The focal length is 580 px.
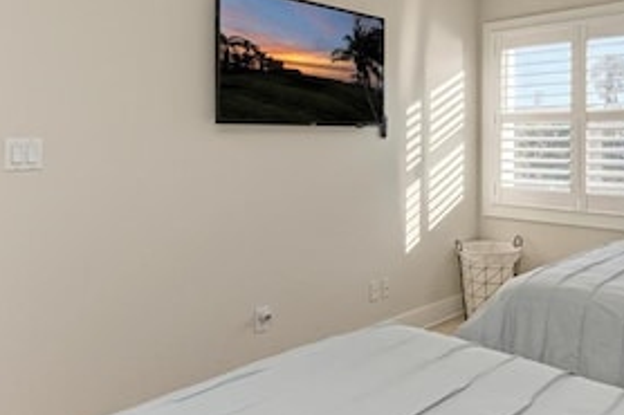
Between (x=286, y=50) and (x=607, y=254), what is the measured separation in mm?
1952

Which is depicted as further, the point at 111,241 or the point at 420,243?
the point at 420,243

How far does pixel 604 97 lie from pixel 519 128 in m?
0.65

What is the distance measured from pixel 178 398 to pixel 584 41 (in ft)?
10.9

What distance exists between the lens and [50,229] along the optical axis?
7.93 feet

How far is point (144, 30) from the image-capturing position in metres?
2.55

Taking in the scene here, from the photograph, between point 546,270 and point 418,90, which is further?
point 418,90

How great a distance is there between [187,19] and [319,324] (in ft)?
5.79

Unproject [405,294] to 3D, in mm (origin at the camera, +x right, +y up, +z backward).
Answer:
(636, -546, -3826)

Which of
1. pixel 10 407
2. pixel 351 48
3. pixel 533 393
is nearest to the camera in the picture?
pixel 533 393

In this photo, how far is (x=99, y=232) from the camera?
254 centimetres

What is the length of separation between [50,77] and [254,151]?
0.99 metres

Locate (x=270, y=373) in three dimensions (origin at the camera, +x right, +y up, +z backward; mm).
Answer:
(-88, -408, -1567)

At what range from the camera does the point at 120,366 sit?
104 inches

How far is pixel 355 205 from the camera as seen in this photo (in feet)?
11.4

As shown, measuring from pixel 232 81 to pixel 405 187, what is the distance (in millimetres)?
1439

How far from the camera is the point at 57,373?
2.49 m

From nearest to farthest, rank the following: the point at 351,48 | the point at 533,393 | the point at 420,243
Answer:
the point at 533,393, the point at 351,48, the point at 420,243

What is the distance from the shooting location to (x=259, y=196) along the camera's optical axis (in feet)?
9.93

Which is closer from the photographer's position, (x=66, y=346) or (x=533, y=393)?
(x=533, y=393)

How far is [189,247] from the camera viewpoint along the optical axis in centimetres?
280

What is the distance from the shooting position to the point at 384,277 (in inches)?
145

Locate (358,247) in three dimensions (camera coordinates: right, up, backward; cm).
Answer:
(30, -22, -350)
